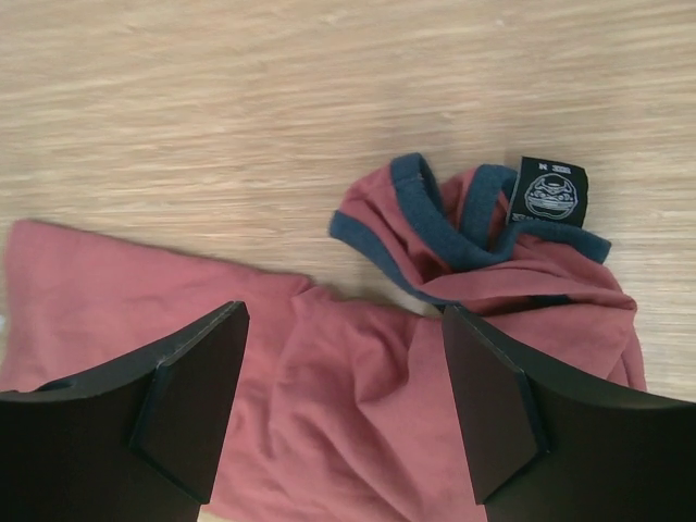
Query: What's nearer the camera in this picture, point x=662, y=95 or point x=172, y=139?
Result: point x=662, y=95
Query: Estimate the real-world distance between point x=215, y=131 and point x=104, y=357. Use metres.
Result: 0.198 m
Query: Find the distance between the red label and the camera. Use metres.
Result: The camera can't see the red label from here.
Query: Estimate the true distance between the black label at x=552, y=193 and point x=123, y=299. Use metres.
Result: 0.307 m
